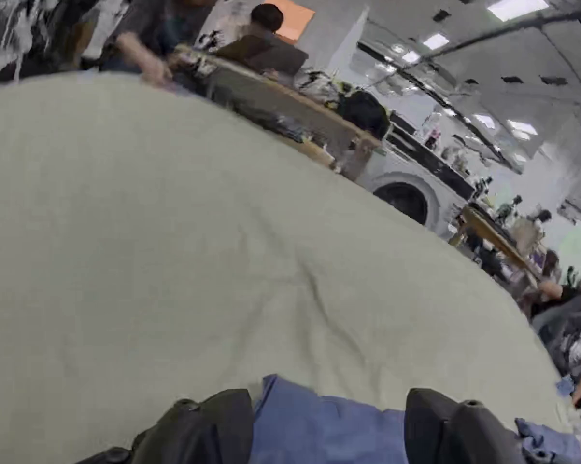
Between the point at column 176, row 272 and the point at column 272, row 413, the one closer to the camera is the point at column 272, row 413.
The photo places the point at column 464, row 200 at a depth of 1.27 m.
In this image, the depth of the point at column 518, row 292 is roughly 1.30 m.
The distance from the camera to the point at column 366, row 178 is 1.32 m.
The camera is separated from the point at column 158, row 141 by 0.46 m.
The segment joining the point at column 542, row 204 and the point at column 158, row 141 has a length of 7.42 m.
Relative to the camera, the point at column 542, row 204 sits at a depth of 4.63 m.
